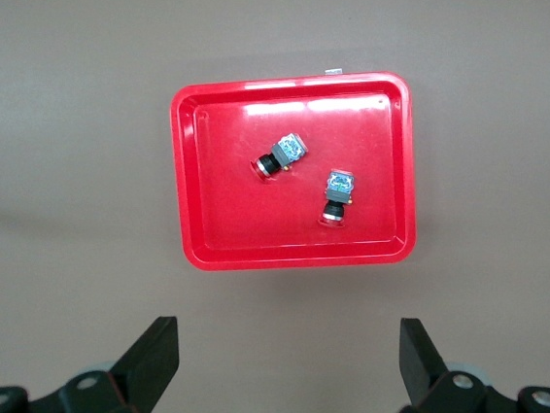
Along the gripper's pointing direction, the red tray at x=245, y=221 lies ahead of the fingertips by 39.7 cm.
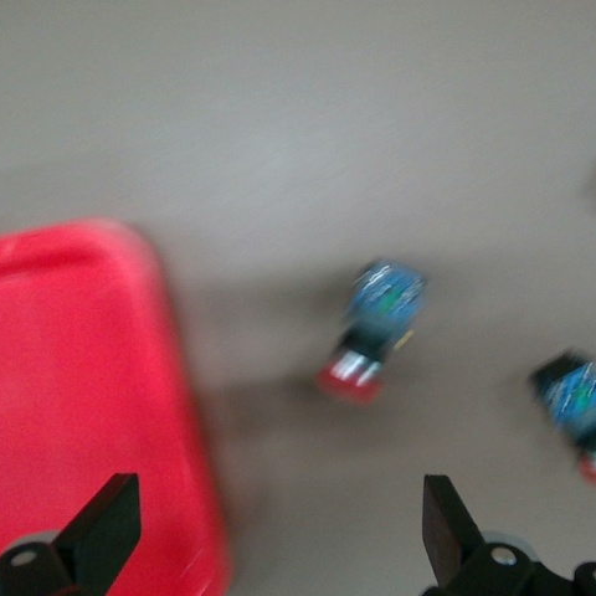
Along the gripper's pointing direction, the red tray at x=49, y=381 lies ahead of the fingertips by 14.4 cm.
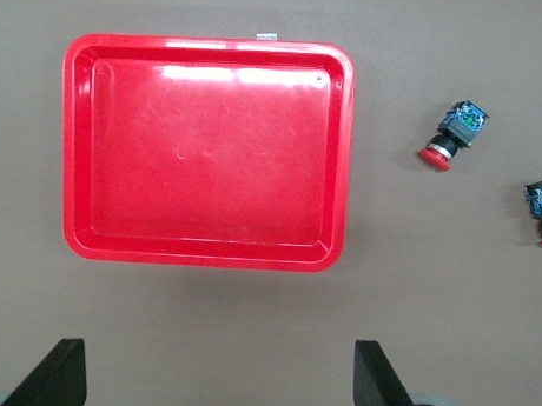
Along the gripper's pointing direction, the red tray at x=207, y=146 lies ahead of the fingertips by 39.4 cm.
